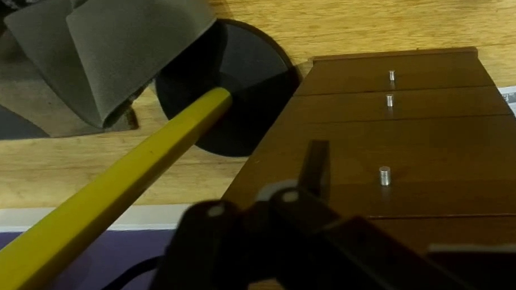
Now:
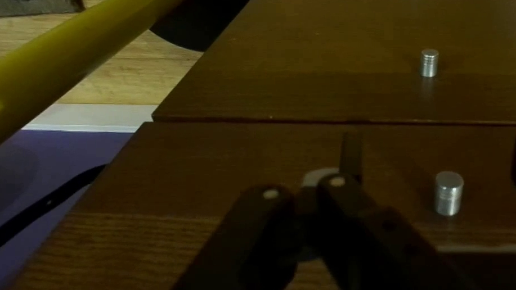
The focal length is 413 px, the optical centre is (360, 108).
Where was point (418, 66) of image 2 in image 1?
[378, 178]
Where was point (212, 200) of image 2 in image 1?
hidden
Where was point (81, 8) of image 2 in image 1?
[136, 126]
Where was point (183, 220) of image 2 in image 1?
hidden
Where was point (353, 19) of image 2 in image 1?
[340, 142]
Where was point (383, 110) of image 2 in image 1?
[351, 210]
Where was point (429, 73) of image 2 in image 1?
[385, 183]
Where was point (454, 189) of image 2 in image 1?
hidden
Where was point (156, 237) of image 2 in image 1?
out of view
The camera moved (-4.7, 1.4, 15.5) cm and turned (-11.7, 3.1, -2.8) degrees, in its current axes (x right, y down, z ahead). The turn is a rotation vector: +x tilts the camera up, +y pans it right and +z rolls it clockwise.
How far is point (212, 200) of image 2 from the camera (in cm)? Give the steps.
Match in image 1: hidden, so can't triangulate
Estimated depth ≈ 19.5 cm
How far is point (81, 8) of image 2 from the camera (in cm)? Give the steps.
Match in image 1: (136, 126)
Lens distortion: small
Without the rotation = (136, 126) rotated by (11.7, -3.1, 2.8) degrees = (104, 28)
Shift in x = 104 - 81 = 23 px
Pixels from centre = 104 - 360 = -256 px
Depth = (focal length · move right - pixels from centre · move ahead) / shift = (413 · (-4.7) - (-256) · 15.5) / 23 = (-1941.1 - (-3968)) / 23 = 2026.9 / 23 = 88.1 cm
